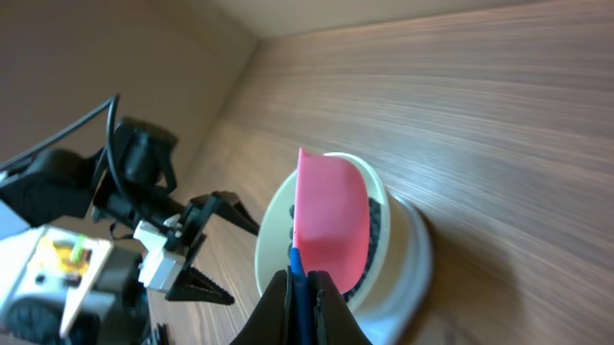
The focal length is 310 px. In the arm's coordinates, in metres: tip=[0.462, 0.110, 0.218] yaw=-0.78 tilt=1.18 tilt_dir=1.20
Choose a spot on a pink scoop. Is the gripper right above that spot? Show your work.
Pink scoop: pixel (331, 202)
Where the gripper would land: (517, 340)
Error right in the image ≈ -0.006 m
Error up in the image ≈ 0.040 m
Image right, in the arm's axes = (cos(yaw), sin(yaw)) = (cos(-0.78), sin(-0.78)) = (0.711, -0.703)
Image up, in the arm's axes = (-sin(yaw), cos(yaw)) = (0.703, 0.711)
Move = error right × image right + error up × image up = -0.006 × (0.711, -0.703) + 0.040 × (0.703, 0.711) = (0.024, 0.033) m
Target = tip + move = (0.462, 0.110) + (0.024, 0.033) = (0.486, 0.143) m
Distance to move = √(0.024² + 0.033²) = 0.041 m
Lined up (within 0.02 m)? 0.041 ≥ 0.02, so no
